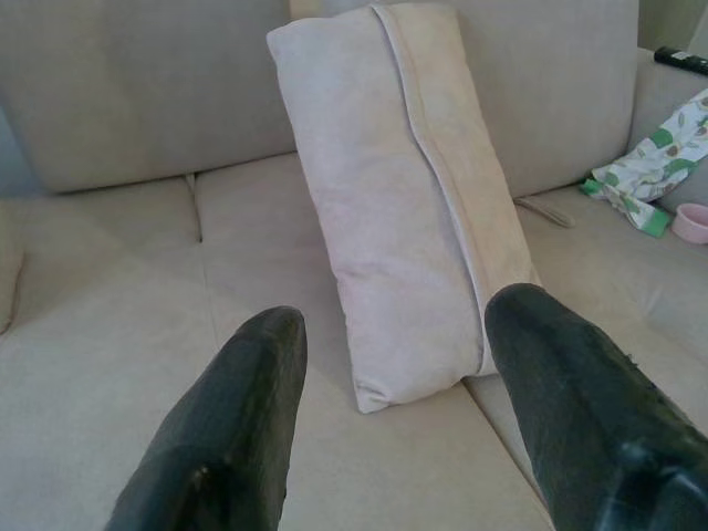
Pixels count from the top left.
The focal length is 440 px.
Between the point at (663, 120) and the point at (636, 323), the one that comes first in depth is the point at (636, 323).
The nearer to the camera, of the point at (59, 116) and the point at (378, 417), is the point at (378, 417).
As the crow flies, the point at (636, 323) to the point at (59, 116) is 107.4 centimetres.
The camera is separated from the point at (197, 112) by 93.2 centimetres.
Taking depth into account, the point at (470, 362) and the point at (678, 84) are 78.3 centimetres apart.
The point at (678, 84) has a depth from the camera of 87.0 centimetres.
